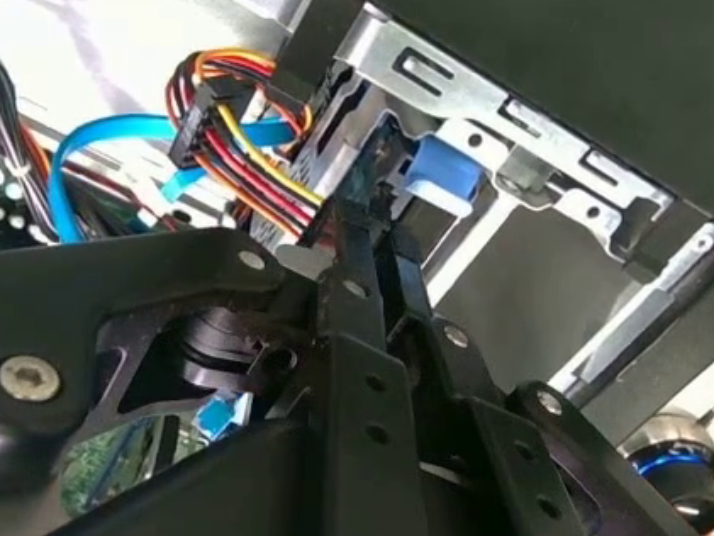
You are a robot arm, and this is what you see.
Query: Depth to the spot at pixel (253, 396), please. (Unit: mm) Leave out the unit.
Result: 109
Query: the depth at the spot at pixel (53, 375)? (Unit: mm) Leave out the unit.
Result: 69
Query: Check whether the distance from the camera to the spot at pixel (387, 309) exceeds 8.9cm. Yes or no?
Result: yes
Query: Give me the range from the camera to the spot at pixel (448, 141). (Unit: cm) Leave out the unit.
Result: 16
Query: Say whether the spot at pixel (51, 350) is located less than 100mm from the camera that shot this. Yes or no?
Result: yes
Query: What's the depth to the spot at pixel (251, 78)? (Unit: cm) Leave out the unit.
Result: 17
